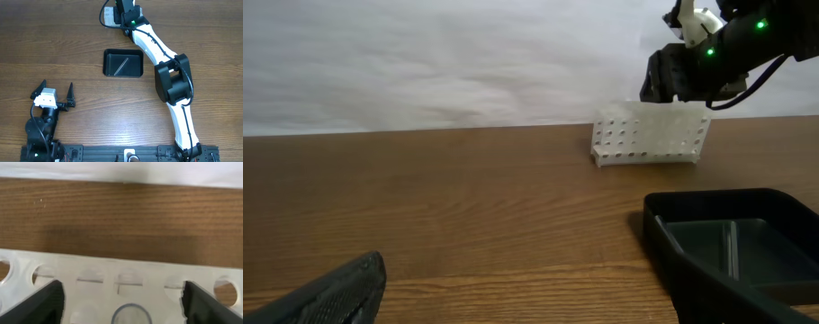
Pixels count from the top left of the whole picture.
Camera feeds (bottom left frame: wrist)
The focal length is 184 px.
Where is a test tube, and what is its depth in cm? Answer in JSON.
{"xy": [131, 319], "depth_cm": 11.8}
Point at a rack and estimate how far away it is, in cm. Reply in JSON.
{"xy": [112, 278], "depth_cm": 12.4}
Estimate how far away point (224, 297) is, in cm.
20.3
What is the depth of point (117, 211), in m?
0.25
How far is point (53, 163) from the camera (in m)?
0.24
